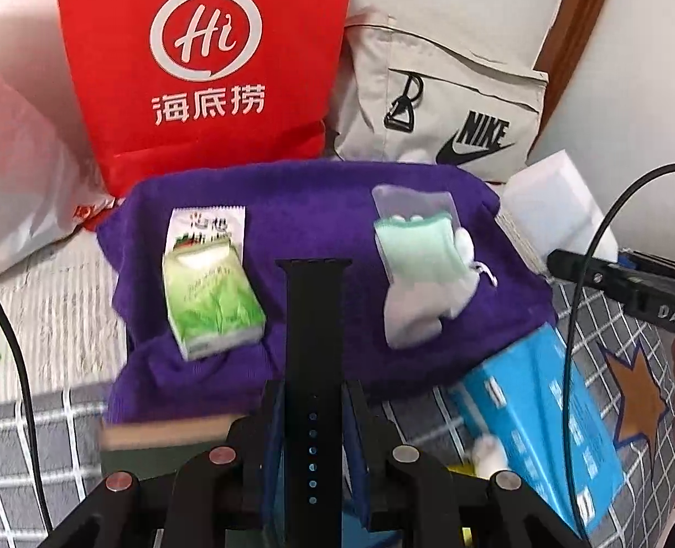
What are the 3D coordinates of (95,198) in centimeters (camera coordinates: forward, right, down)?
(26.7, -23.3, -8.1)

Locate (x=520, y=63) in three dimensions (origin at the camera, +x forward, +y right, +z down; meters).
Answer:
(0.358, 0.259, -0.299)

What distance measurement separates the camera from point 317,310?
0.429 feet

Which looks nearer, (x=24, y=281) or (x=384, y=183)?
(x=24, y=281)

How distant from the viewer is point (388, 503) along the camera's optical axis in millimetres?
63

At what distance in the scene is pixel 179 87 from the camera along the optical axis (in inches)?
8.76

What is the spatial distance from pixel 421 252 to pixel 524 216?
0.10 m

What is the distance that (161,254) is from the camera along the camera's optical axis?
240 millimetres

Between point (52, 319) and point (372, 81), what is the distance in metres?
0.36

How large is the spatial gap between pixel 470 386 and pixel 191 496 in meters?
0.20

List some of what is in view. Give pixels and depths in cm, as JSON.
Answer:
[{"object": "black watch strap", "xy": [315, 340], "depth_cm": 12.5}, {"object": "blue box", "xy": [544, 429], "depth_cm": 17.1}, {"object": "green tissue pack", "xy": [207, 291], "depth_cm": 19.9}, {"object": "dark book", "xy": [162, 445], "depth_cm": 12.2}, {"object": "red paper bag", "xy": [207, 47], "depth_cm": 20.4}, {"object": "purple towel", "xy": [317, 208], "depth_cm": 31.2}]

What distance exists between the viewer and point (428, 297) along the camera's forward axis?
0.24 m

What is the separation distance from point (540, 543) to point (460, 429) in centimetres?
19.2

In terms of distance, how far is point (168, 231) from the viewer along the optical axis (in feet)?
0.83

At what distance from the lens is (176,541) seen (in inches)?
1.64

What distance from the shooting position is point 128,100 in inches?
8.34

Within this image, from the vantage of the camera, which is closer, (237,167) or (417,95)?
(237,167)

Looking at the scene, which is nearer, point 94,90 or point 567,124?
point 94,90
